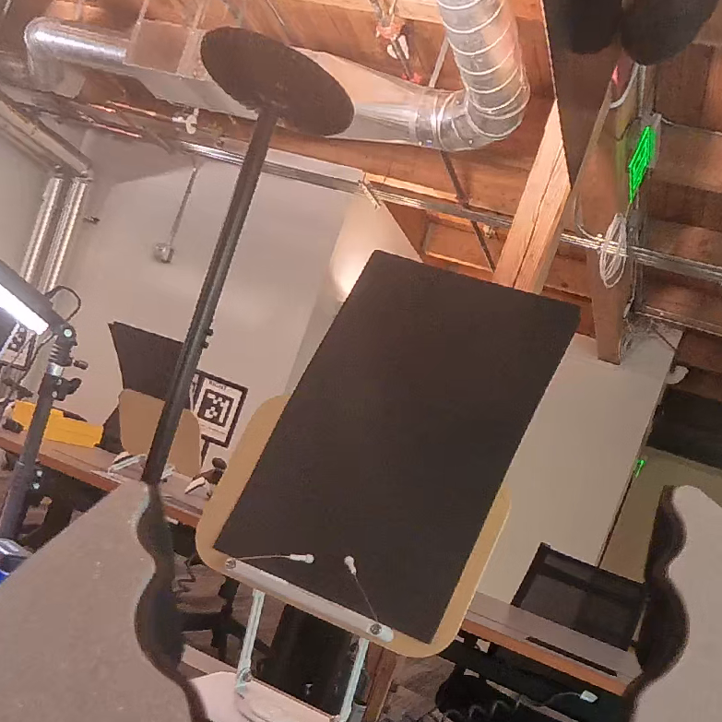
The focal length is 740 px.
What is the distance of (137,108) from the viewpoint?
5.395 m

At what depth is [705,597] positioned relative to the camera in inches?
3.50

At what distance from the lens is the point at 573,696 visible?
176.7 cm

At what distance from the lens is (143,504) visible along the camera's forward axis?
4.53 inches

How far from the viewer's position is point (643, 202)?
4902 mm

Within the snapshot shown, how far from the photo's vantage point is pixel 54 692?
0.077 metres
